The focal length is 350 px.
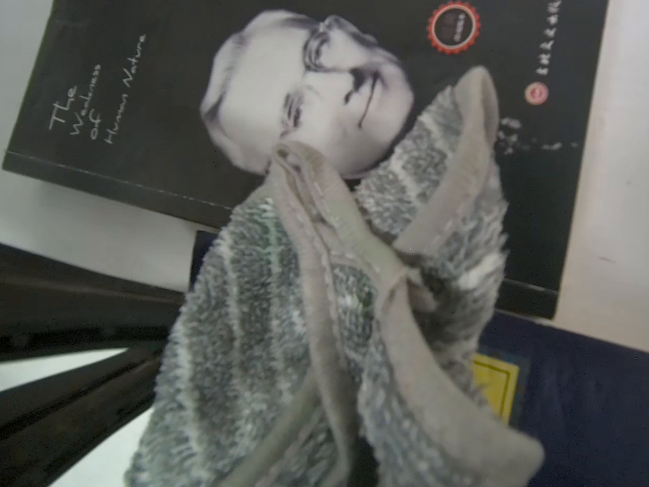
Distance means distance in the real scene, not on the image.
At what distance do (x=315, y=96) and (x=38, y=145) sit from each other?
0.125m

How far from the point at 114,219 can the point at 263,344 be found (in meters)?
0.095

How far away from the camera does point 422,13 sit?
0.368 feet

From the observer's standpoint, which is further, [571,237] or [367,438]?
[571,237]

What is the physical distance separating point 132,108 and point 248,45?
5.4cm

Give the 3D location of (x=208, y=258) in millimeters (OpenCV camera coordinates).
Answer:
(-33, 4, 112)

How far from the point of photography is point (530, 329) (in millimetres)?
97

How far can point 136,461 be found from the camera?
10.5 cm

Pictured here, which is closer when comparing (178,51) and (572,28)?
(572,28)

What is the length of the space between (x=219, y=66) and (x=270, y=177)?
6.0 cm

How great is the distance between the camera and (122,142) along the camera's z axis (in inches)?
6.12

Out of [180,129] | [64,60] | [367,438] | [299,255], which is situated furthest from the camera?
[64,60]

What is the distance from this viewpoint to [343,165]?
0.119 metres

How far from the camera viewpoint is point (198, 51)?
146 mm

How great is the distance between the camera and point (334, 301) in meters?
0.088

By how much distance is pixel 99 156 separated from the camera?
159mm

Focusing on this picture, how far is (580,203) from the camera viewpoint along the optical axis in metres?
0.094

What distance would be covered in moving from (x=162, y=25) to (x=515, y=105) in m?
0.143

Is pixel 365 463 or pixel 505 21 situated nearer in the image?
pixel 365 463

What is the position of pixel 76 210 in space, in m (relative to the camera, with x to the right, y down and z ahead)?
(-0.100, -0.014, 0.168)

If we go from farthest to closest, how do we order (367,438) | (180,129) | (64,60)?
1. (64,60)
2. (180,129)
3. (367,438)

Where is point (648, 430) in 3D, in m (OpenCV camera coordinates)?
(0.089, 0.048, 0.085)
